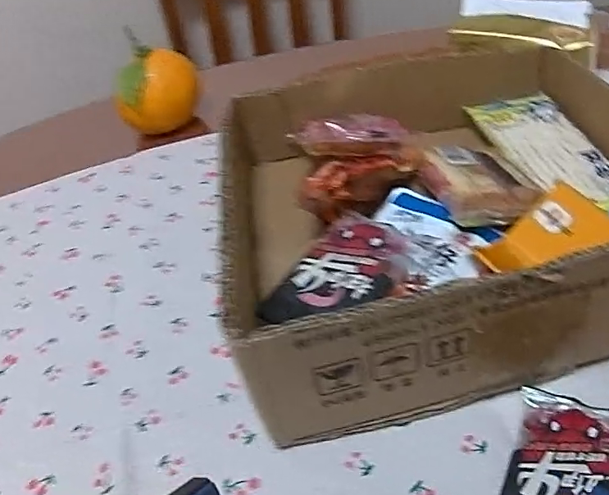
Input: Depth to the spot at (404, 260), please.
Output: 315 mm
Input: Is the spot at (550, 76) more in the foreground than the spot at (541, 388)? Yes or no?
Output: No
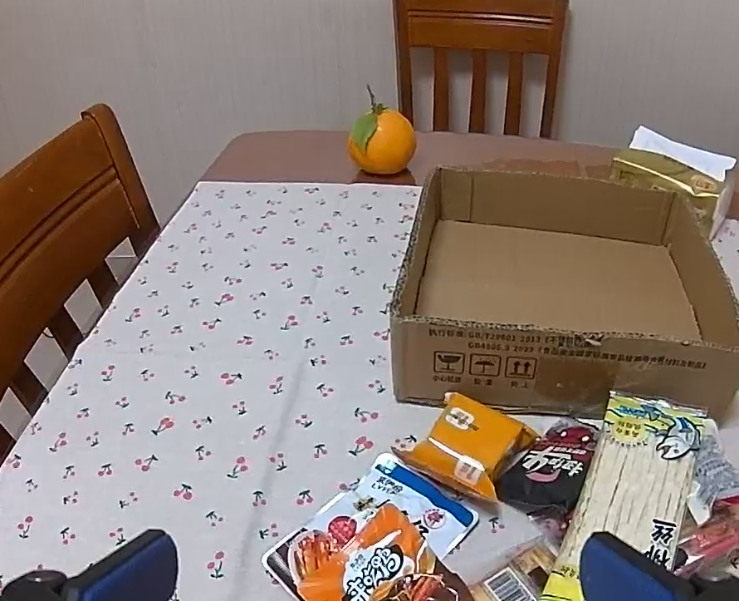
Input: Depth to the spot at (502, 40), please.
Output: 1275 mm
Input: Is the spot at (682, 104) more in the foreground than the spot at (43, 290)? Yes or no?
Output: No
